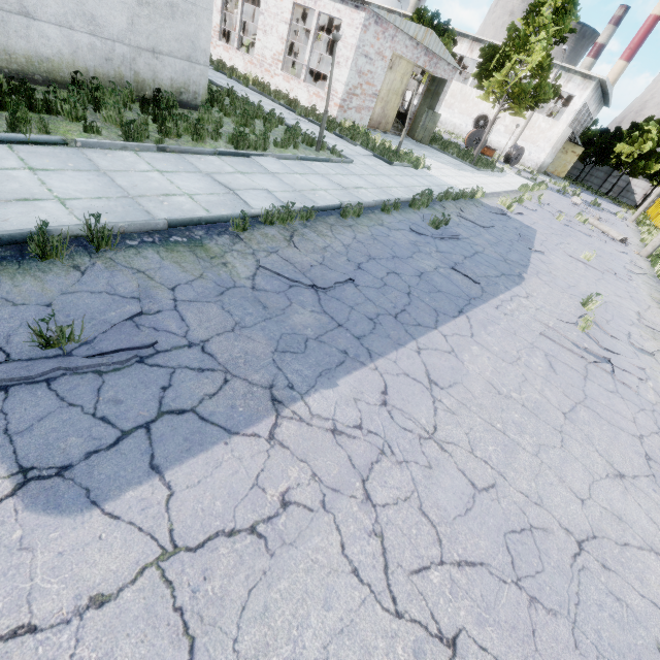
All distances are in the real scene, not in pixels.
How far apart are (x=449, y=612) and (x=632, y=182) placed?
72.8 meters

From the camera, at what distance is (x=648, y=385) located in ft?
21.0

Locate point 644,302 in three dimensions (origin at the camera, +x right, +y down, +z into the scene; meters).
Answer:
(10.46, -0.91, 10.99)

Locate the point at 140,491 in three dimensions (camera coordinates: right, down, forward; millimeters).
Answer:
(-1376, 1174, 2400)

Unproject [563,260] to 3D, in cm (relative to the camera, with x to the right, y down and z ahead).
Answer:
(836, -249, 1181)

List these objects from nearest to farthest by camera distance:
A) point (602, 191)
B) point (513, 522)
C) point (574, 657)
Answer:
point (574, 657), point (513, 522), point (602, 191)

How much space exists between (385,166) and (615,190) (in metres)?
61.1

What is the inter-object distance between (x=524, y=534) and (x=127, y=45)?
1314 cm

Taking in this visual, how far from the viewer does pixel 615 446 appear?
15.2 ft

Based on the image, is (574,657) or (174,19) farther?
(174,19)

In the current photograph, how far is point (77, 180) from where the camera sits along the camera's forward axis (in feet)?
17.4

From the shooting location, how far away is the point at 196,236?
205 inches

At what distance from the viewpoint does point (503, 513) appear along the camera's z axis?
127 inches

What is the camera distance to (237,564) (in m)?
2.26

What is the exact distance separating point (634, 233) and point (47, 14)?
1400 inches

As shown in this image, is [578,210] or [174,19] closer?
[174,19]

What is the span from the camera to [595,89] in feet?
122

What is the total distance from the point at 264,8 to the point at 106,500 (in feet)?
86.4

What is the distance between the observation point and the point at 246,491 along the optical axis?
263 centimetres

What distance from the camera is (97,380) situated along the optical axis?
2926 mm

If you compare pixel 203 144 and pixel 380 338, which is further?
pixel 203 144

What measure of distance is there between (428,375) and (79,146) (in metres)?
7.50

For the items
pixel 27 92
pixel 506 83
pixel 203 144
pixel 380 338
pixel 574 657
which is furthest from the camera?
pixel 506 83
